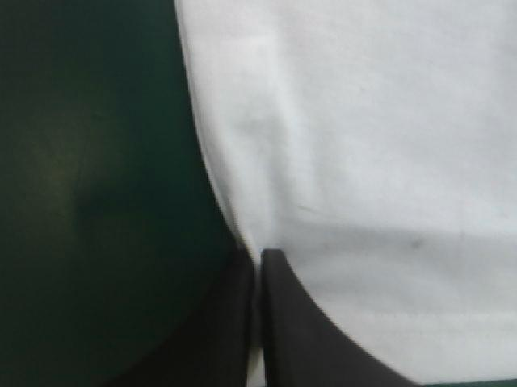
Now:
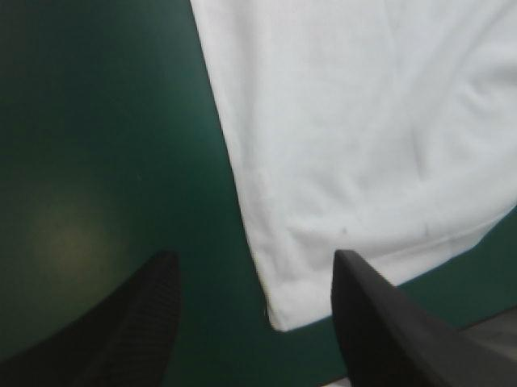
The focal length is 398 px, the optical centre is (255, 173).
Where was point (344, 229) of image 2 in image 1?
out of view
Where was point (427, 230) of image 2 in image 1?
out of view
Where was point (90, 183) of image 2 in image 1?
out of view
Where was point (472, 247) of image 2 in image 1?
out of view
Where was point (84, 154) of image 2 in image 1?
out of view
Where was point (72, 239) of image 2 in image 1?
out of view
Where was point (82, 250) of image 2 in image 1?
out of view
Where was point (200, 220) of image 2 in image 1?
out of view
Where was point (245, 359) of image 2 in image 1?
out of view
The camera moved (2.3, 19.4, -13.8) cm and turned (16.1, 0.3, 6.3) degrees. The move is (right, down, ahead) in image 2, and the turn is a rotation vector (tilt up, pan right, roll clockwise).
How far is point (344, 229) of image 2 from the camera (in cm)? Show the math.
Match in image 1: out of view, so can't triangulate
Depth by eye: about 25.1 cm
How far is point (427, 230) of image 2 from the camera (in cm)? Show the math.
Match in image 1: out of view, so can't triangulate
Depth by eye: about 25.5 cm
